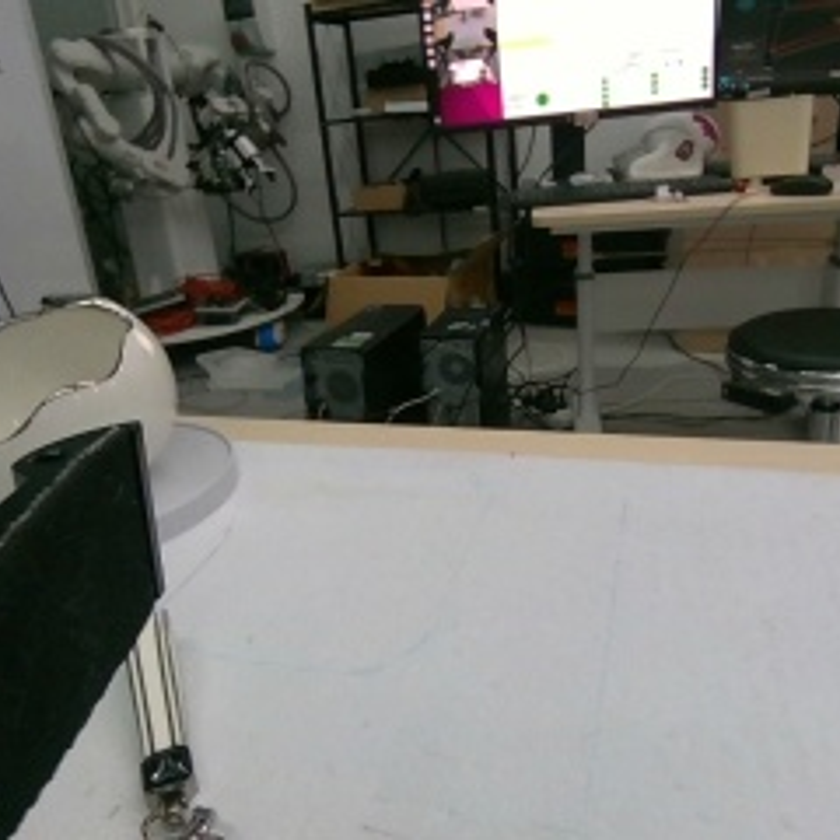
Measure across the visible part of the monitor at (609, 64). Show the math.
Real span: about 58.9 cm
Edges: (428, 64), (712, 64)
Span in the image = 712 - 428 = 284 px
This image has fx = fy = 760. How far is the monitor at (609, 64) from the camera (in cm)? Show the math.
Distance from the camera = focal length * real span / span in the image = 760 * 58.9 / 284 = 157.6 cm
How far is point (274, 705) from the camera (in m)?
0.286
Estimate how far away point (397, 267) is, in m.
2.869
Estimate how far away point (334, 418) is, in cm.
179.5
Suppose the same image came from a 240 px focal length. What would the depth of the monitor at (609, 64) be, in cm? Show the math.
Distance from the camera = focal length * real span / span in the image = 240 * 58.9 / 284 = 49.8 cm
